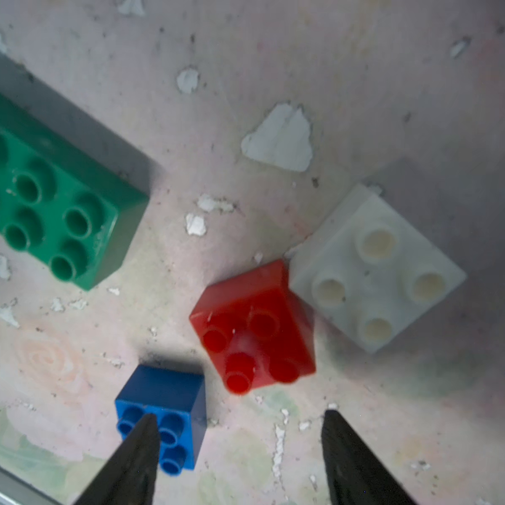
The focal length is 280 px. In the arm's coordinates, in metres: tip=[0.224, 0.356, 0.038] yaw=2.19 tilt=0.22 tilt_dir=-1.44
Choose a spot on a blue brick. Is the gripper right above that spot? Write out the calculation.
Blue brick: pixel (166, 393)
Going straight down, the gripper lands at: (244, 366)
Offset right in the image ≈ -0.031 m
Offset up in the image ≈ -0.009 m
Image right, in the arm's axes = (cos(yaw), sin(yaw)) = (cos(2.19), sin(2.19)) = (-0.580, 0.814)
Image up, in the arm's axes = (-sin(yaw), cos(yaw)) = (-0.814, -0.580)
Move = offset right × image right + offset up × image up = -0.031 × (-0.580, 0.814) + (-0.009) × (-0.814, -0.580) = (0.025, -0.020) m
Goal = tip + move = (0.224, 0.356) + (0.025, -0.020) = (0.249, 0.336) m
Length of the move = √(0.025² + (-0.020)²) = 0.032 m
Lined up (within 0.02 m)? 0.032 ≥ 0.02, so no
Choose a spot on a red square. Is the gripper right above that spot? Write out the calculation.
Red square: pixel (250, 323)
Going straight down, the gripper lands at: (244, 366)
Offset right in the image ≈ 0.004 m
Offset up in the image ≈ 0.035 m
Image right, in the arm's axes = (cos(yaw), sin(yaw)) = (cos(2.19), sin(2.19)) = (-0.580, 0.814)
Image up, in the arm's axes = (-sin(yaw), cos(yaw)) = (-0.814, -0.580)
Move = offset right × image right + offset up × image up = 0.004 × (-0.580, 0.814) + 0.035 × (-0.814, -0.580) = (-0.031, -0.017) m
Goal = tip + move = (0.224, 0.356) + (-0.031, -0.017) = (0.193, 0.339) m
Length of the move = √((-0.031)² + (-0.017)²) = 0.035 m
Lined up (within 0.02 m)? 0.035 ≥ 0.02, so no
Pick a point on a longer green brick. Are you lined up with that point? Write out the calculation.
Longer green brick: pixel (17, 177)
Going straight down, the gripper lands at: (244, 366)
Offset right in the image ≈ -0.063 m
Offset up in the image ≈ 0.072 m
Image right, in the arm's axes = (cos(yaw), sin(yaw)) = (cos(2.19), sin(2.19)) = (-0.580, 0.814)
Image up, in the arm's axes = (-sin(yaw), cos(yaw)) = (-0.814, -0.580)
Move = offset right × image right + offset up × image up = -0.063 × (-0.580, 0.814) + 0.072 × (-0.814, -0.580) = (-0.022, -0.093) m
Goal = tip + move = (0.224, 0.356) + (-0.022, -0.093) = (0.202, 0.263) m
Length of the move = √((-0.022)² + (-0.093)²) = 0.096 m
Lined up (within 0.02 m)? 0.096 ≥ 0.02, so no
